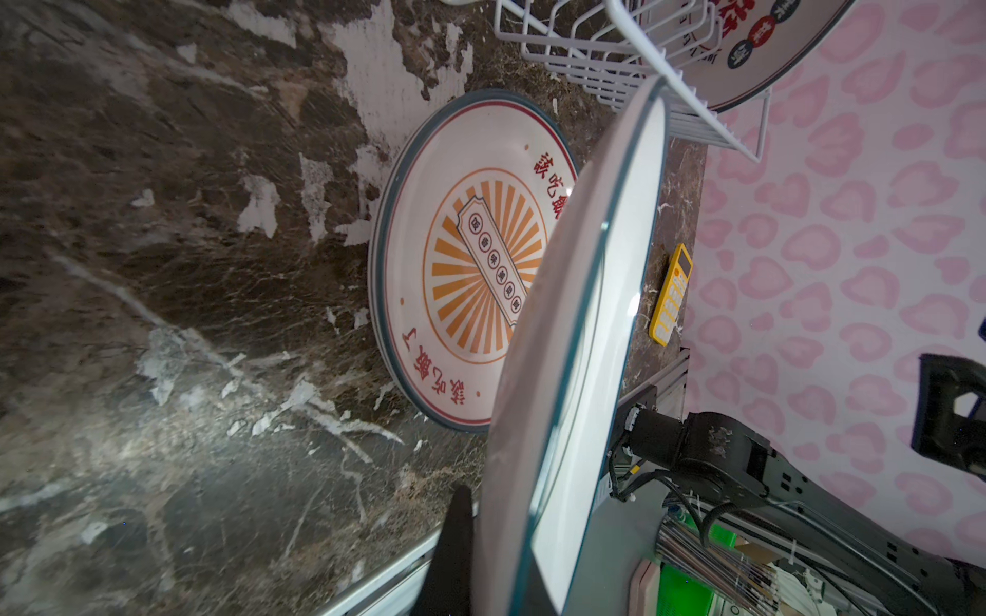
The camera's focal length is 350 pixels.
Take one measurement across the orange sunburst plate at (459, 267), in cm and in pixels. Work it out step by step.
Real size ≈ 17.3 cm
Edges: (405, 394), (514, 95)
Apparent size = √((514 - 405)² + (394 - 95)²) = 318 px
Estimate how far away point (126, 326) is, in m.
0.12
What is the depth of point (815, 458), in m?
0.61
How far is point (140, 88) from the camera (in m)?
0.12
